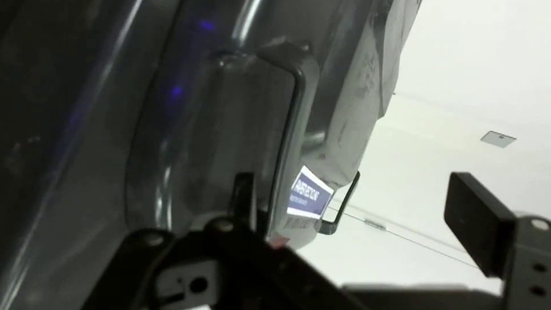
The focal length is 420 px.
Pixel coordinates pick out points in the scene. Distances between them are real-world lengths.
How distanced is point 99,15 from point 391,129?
230.7 centimetres

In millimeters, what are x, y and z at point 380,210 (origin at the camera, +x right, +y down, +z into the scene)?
(572, 304, 2315)

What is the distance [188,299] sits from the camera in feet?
0.38

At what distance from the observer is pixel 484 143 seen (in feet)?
6.75

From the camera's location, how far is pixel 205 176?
0.19 m

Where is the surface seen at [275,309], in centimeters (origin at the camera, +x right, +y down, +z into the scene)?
(0.0, 3.2, 8.9)

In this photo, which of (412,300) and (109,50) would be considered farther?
(109,50)

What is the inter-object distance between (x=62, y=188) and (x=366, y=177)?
229.1 cm

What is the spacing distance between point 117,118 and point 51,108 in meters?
0.02

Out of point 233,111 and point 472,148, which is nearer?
point 233,111

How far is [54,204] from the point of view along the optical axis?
14.1 cm

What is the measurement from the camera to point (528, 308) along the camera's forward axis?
80 millimetres

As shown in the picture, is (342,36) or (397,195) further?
(397,195)

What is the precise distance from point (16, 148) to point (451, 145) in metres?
2.35

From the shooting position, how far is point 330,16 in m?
0.22

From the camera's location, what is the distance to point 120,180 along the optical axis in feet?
0.54

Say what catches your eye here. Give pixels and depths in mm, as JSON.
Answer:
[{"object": "bar-shaped handle", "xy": [293, 121], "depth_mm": 179}]

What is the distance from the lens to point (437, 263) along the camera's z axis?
7.251 ft
